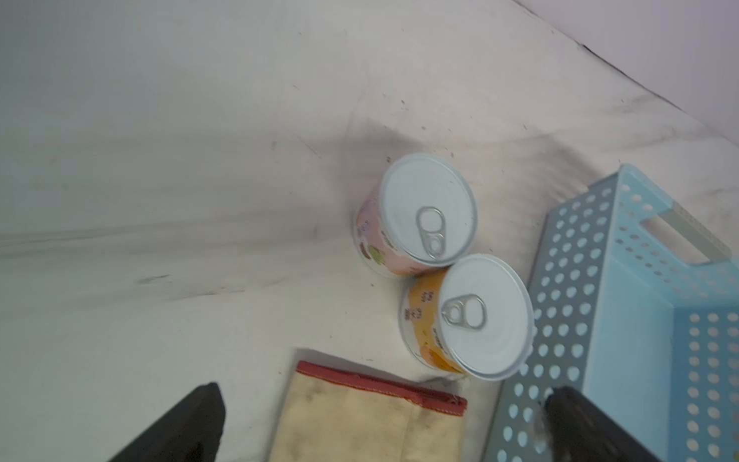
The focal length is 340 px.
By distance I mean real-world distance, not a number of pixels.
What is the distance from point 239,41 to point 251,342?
0.725 feet

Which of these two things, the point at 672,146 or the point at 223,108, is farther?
the point at 672,146

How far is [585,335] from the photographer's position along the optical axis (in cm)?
21.6

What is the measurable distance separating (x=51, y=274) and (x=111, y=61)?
5.51 inches

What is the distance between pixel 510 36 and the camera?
1.292 feet

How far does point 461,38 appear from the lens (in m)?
0.365

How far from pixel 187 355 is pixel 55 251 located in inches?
3.68

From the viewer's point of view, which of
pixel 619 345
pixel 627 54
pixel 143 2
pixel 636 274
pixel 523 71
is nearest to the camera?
pixel 143 2

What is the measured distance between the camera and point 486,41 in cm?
37.8

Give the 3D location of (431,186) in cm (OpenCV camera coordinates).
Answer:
(4.4, -3.0, 23.0)

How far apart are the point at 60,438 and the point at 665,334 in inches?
19.66

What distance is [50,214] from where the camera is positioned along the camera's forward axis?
21.0 cm

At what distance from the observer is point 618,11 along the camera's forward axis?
1.275 ft

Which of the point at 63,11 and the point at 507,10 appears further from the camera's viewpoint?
the point at 507,10

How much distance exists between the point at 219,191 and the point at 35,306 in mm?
111

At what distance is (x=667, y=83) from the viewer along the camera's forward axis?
1.496 feet

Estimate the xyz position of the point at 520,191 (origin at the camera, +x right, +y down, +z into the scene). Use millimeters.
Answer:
(156, -39, 336)

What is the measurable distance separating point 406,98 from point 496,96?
115 millimetres

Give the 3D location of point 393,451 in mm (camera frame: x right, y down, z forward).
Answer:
(17, 135, 227)

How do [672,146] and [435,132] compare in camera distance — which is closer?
[435,132]

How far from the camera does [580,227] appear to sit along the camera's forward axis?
28.0 centimetres

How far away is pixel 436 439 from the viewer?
0.233m

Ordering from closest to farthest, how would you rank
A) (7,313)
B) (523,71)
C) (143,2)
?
(7,313), (143,2), (523,71)
